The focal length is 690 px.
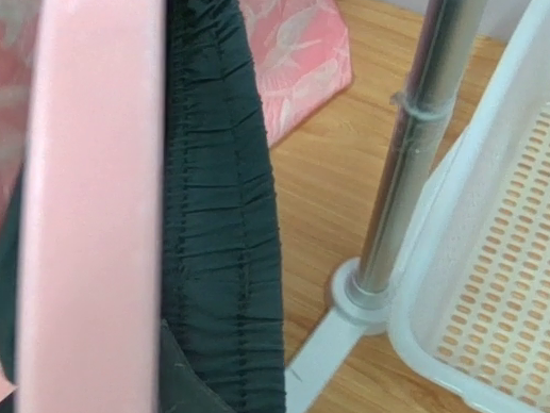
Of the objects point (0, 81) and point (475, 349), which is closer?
point (0, 81)

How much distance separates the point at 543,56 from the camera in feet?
2.05

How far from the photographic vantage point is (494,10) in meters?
0.69

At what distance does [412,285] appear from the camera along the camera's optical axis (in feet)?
1.56

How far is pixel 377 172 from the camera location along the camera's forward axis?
640mm

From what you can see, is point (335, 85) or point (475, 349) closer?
point (475, 349)

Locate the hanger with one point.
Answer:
[89, 195]

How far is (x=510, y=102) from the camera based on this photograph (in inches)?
23.04

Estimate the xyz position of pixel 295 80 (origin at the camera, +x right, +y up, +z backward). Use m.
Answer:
(0.014, 0.118, -0.675)

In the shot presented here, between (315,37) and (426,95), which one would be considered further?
(315,37)

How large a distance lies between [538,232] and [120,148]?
1.934 feet

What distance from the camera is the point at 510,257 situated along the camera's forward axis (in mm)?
601

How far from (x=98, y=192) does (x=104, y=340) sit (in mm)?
14

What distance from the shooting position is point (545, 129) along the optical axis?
0.66 meters

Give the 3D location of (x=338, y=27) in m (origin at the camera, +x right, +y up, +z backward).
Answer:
(0.056, 0.173, -0.709)

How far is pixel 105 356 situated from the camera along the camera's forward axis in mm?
62

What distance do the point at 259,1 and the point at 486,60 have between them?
0.22 m

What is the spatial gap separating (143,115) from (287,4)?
2.075ft
